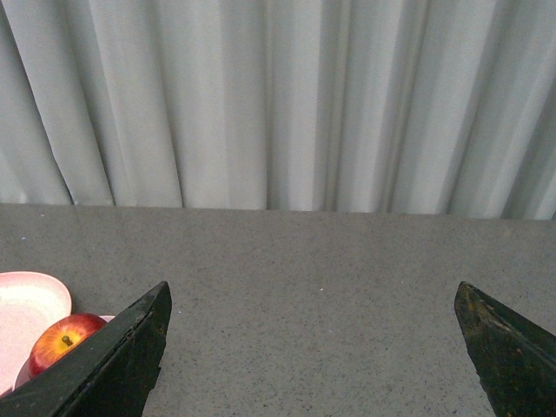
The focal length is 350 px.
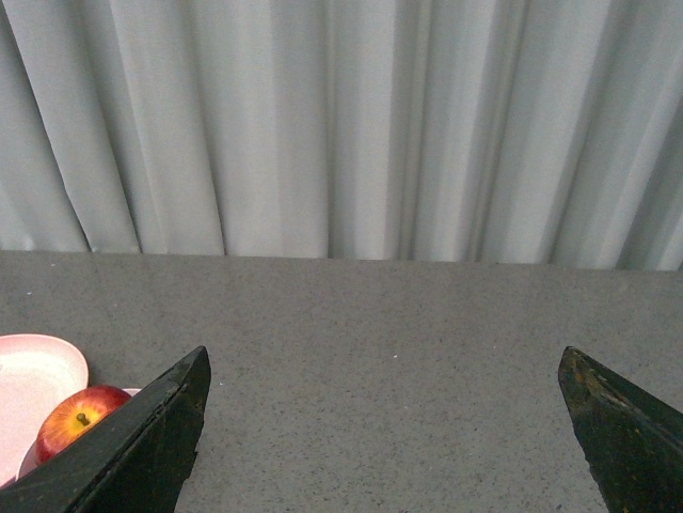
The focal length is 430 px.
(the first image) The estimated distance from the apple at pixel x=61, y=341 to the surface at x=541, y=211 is 81 centimetres.
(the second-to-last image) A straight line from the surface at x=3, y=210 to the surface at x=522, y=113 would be 98 centimetres long.
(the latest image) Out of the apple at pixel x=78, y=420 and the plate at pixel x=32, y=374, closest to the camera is the apple.
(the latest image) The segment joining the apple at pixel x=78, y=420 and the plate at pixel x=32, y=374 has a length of 22 centimetres.
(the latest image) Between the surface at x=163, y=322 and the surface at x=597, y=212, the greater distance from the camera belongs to the surface at x=597, y=212.
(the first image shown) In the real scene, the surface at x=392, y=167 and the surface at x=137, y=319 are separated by 67 centimetres, point to point.
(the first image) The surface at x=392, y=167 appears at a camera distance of 69 centimetres.
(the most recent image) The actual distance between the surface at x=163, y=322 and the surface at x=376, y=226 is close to 34 centimetres.
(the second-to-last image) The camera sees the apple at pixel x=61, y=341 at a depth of 30 centimetres.
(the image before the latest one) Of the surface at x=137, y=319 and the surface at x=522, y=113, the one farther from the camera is the surface at x=522, y=113.
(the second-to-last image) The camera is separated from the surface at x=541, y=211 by 67 centimetres.
